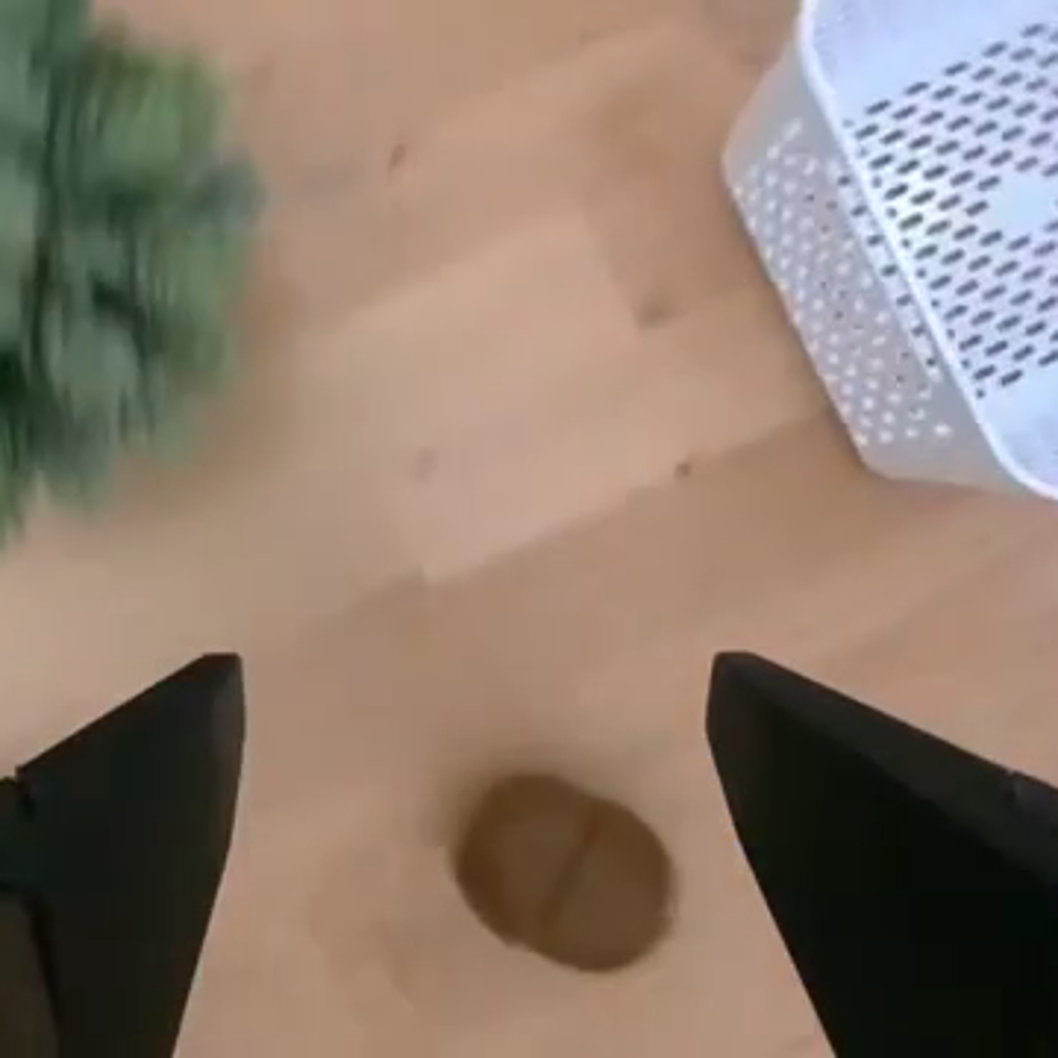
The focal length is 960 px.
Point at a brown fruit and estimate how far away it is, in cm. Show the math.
Position in the image: (568, 877)
Endpoints: (462, 829), (667, 917)
Size in the image = √((667 - 462)² + (917 - 829)²) = 223 px
Actual size ≈ 7.3 cm
Distance from the camera = focal length · actual size / size in the image = 960 · 7.3 / 223 = 31.4 cm
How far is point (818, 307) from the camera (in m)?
0.277
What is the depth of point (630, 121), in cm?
30.6
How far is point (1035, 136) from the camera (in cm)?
30.4
